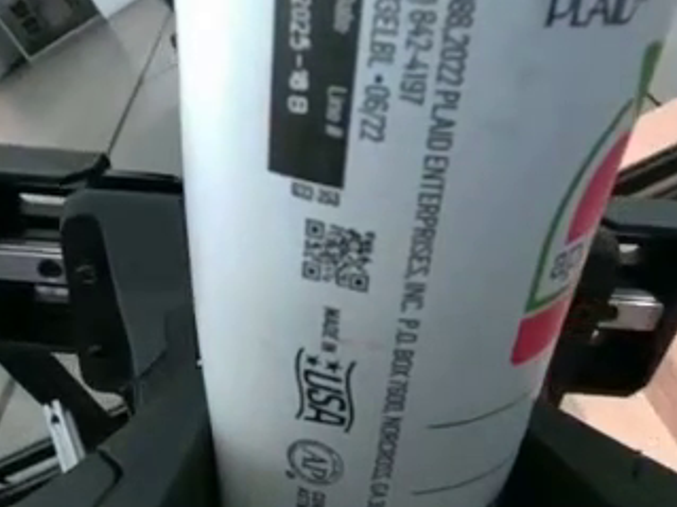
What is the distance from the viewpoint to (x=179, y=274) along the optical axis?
0.145m

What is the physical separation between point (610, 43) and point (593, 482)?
43 mm

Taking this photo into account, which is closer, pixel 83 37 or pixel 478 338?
pixel 478 338

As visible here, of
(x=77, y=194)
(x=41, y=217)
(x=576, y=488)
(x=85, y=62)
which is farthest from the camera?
(x=85, y=62)

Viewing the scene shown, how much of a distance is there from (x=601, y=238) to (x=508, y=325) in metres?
0.104

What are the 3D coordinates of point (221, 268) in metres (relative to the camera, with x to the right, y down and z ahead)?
(-0.012, 0.002, 0.069)

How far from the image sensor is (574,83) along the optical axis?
2.19 inches

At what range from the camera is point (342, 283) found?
62 millimetres

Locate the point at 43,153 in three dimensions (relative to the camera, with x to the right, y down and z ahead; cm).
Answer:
(-7.3, -2.5, 16.4)

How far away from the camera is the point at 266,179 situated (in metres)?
0.060

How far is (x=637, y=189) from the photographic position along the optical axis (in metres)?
0.693

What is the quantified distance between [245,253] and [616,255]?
0.121m

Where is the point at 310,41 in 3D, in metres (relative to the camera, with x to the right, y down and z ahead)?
(-0.002, -0.016, 0.053)

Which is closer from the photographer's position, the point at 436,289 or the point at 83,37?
the point at 436,289

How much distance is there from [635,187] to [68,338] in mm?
629

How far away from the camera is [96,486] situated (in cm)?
6.4

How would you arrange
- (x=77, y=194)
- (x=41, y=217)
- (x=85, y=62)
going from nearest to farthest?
1. (x=77, y=194)
2. (x=41, y=217)
3. (x=85, y=62)

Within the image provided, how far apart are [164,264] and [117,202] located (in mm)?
18

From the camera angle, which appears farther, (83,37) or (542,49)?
(83,37)

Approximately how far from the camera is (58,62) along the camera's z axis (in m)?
5.061

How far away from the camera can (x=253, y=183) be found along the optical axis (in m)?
0.061

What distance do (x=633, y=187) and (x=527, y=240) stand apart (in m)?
0.687

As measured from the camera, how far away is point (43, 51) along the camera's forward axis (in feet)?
16.792
